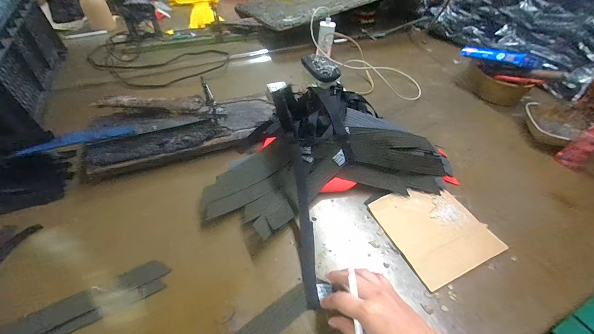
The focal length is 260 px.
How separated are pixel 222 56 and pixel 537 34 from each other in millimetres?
927

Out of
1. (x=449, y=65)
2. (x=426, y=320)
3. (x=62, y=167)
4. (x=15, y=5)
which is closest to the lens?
(x=426, y=320)

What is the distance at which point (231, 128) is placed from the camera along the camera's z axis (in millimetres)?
555

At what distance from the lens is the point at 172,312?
34.0 cm

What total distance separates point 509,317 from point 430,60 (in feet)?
2.92

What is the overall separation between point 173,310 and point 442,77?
1.05 metres

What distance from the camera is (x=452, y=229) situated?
1.434 ft

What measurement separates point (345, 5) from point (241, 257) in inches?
34.12

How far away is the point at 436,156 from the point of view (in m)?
0.51

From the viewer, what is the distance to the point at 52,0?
3.430 feet

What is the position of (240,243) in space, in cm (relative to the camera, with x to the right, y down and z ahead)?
(-8.8, 12.0, 41.2)

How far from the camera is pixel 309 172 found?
466mm

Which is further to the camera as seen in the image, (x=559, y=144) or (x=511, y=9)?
(x=511, y=9)

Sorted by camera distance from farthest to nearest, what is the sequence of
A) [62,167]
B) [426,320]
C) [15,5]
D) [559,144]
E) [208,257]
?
[15,5] > [559,144] > [62,167] > [208,257] > [426,320]

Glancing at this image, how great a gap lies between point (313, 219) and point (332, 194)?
0.06 m

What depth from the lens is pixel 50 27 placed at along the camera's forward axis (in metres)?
0.75

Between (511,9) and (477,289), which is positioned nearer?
(477,289)

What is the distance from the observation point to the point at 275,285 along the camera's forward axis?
1.220 feet

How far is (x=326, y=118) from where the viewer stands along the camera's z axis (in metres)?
0.46

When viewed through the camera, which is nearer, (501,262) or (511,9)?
(501,262)

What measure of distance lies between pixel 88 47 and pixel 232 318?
3.124ft

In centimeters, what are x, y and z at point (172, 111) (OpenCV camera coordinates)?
(-24.9, -11.0, 52.7)

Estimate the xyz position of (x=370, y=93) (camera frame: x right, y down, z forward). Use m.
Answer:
(0.203, -0.201, 0.724)
